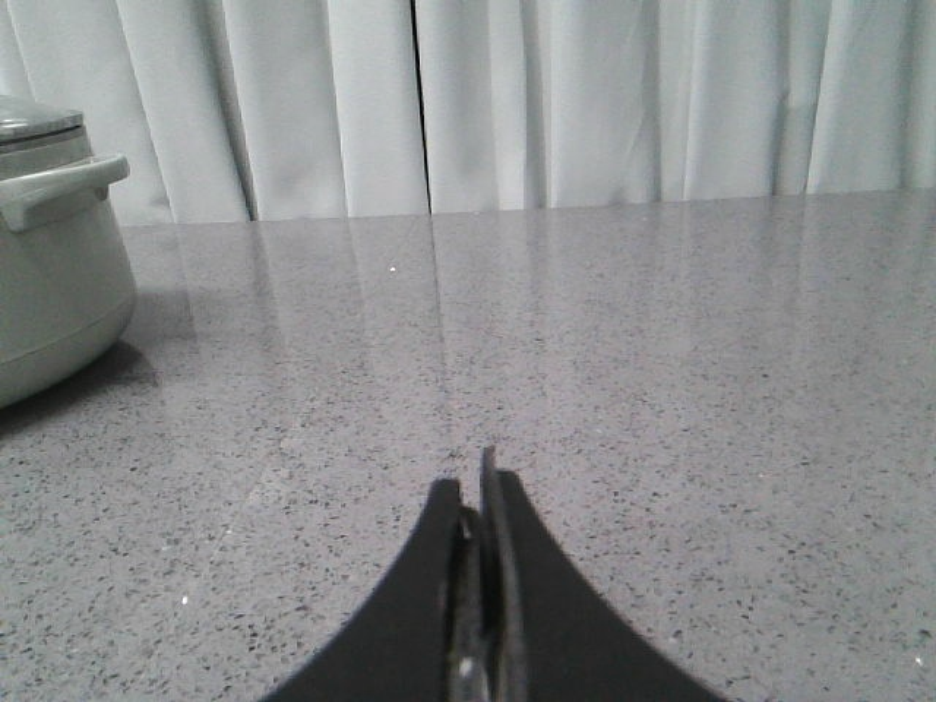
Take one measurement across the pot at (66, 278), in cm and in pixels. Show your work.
Real span: about 14.6 cm
Edges: (68, 110), (68, 375)
Span in pixels = 375 - 110 = 265 px
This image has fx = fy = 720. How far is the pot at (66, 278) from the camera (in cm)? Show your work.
Depth = focal length * real span / span in pixels = 720 * 14.6 / 265 = 39.7 cm
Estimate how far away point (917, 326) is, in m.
0.42
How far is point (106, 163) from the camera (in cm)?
36.5
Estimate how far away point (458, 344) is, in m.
0.43
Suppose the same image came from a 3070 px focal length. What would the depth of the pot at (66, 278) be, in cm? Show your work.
Depth = focal length * real span / span in pixels = 3070 * 14.6 / 265 = 169.1 cm
